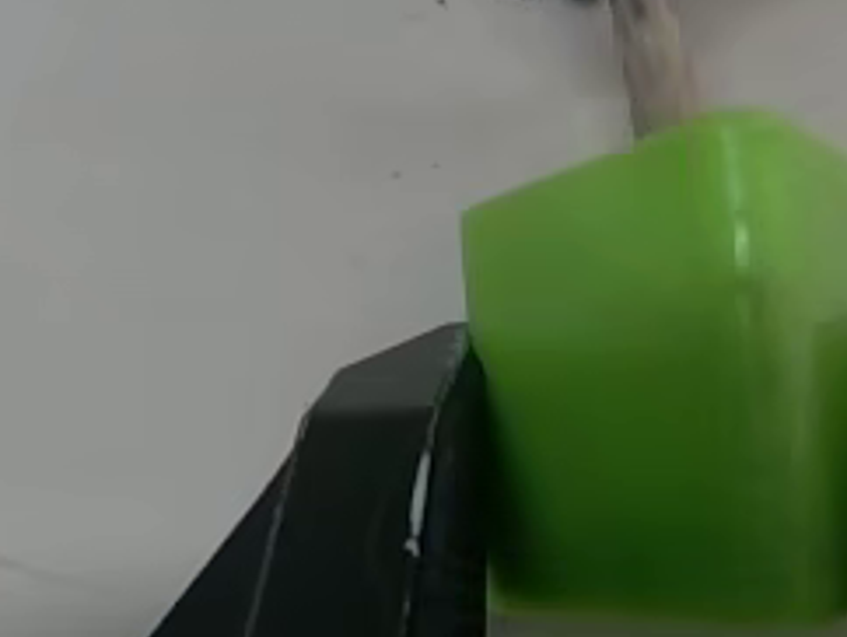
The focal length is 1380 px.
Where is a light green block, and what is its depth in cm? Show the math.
Pixel: (694, 372)
Endpoints: (669, 134), (712, 619)
Size in pixels = sqrt((712 - 669)^2 + (619 - 134)^2) = 487 px
Real size: about 2.9 cm
Distance = focal length * real size / size in pixels = 1380 * 2.9 / 487 = 8.2 cm
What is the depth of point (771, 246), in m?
0.081
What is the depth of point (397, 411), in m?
0.078
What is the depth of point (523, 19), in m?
0.107
